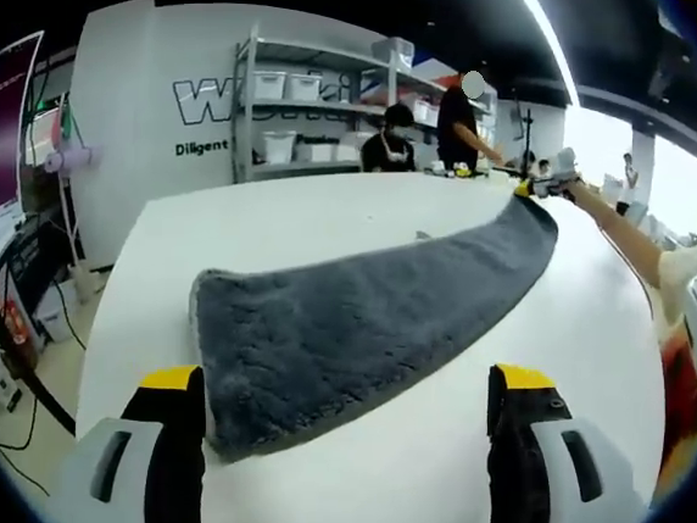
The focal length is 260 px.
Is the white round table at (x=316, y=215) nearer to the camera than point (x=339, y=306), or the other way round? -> Point (x=339, y=306) is nearer the lens.
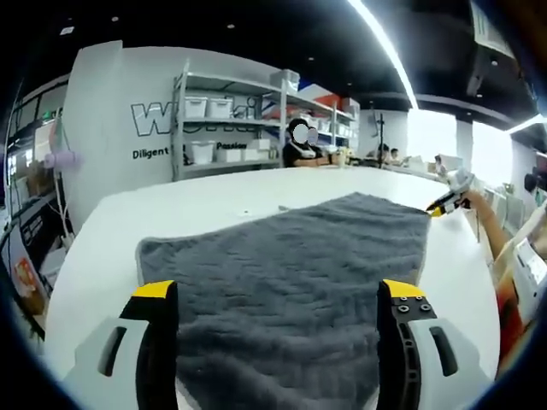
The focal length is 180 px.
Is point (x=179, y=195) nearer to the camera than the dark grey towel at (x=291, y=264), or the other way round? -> The dark grey towel at (x=291, y=264) is nearer the lens.
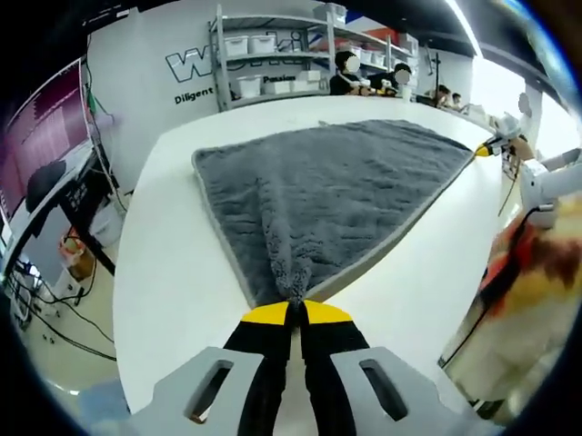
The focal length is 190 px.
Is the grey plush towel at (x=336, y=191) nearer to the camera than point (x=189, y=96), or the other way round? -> The grey plush towel at (x=336, y=191) is nearer the lens.
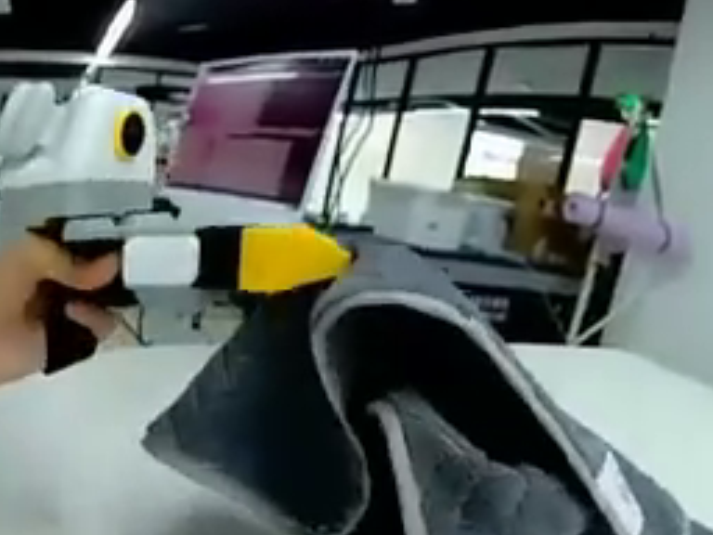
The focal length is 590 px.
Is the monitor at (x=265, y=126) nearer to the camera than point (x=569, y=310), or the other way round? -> The monitor at (x=265, y=126) is nearer the lens.
